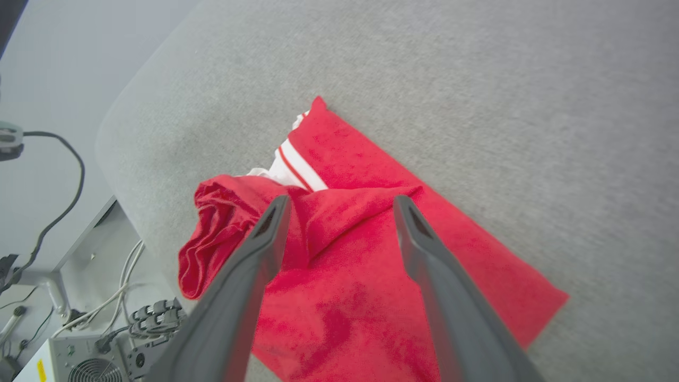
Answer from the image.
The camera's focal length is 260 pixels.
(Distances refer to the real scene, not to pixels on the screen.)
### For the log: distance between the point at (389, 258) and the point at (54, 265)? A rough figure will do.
109 centimetres

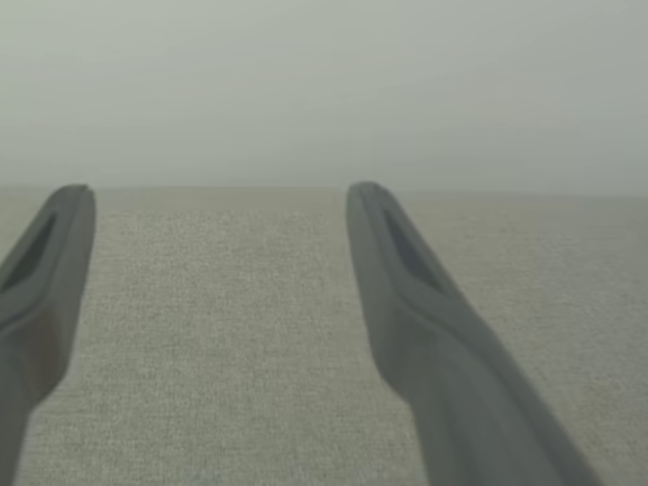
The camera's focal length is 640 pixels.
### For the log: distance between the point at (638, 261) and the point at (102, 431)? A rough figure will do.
35 centimetres

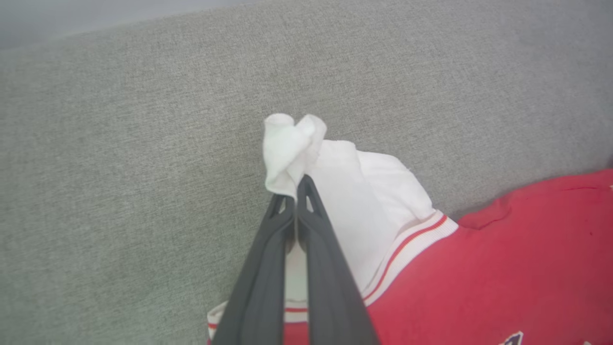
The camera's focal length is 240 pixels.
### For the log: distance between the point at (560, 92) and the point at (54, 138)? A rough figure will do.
45 centimetres

